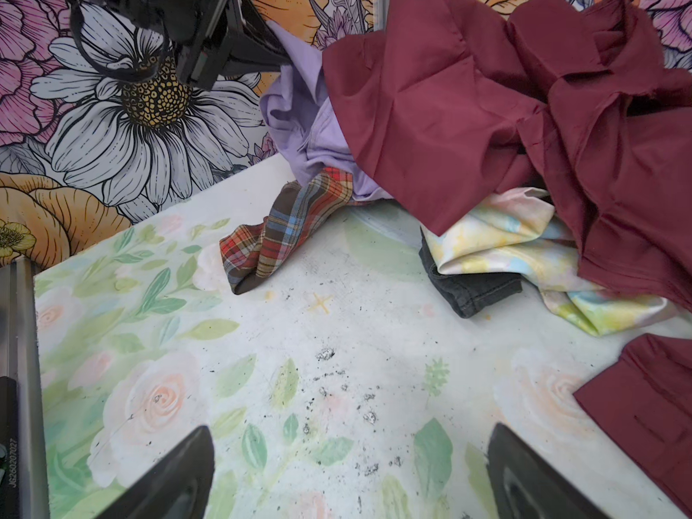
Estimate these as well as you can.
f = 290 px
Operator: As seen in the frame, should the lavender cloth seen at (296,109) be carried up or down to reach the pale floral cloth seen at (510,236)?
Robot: Down
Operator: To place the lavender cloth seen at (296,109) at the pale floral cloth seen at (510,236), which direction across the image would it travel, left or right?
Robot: Right
